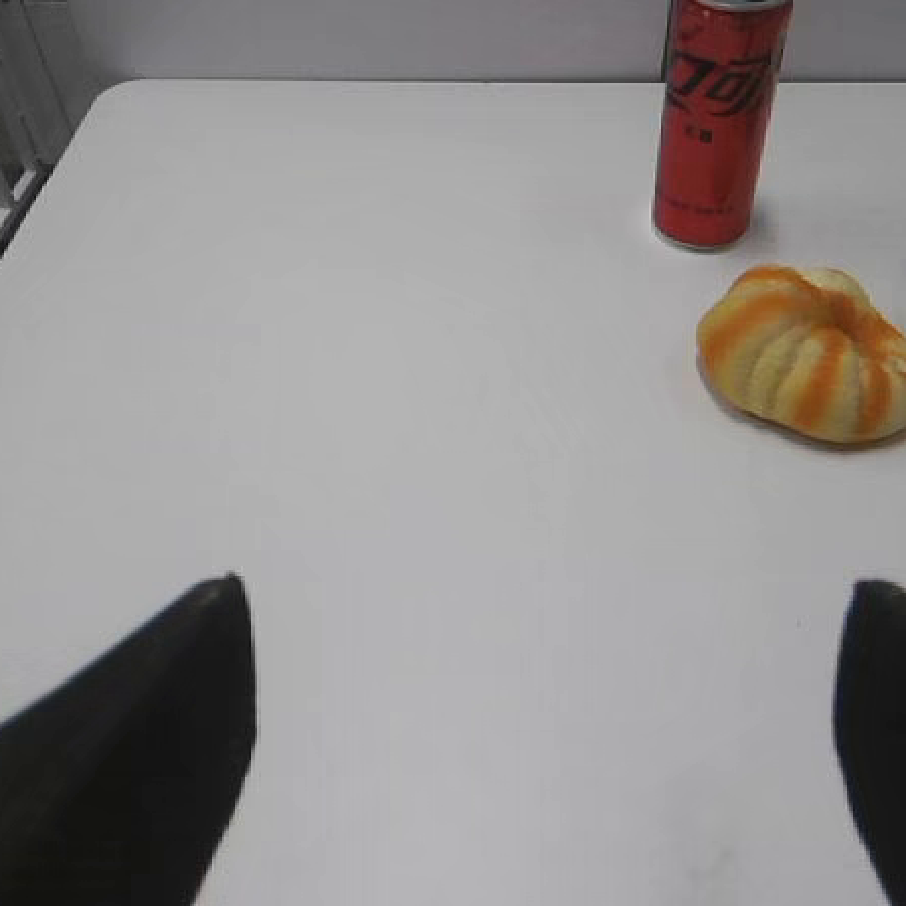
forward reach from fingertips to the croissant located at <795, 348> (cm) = 32.2
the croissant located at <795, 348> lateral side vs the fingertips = right
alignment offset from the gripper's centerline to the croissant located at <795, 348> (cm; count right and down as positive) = 11.6, 6.4
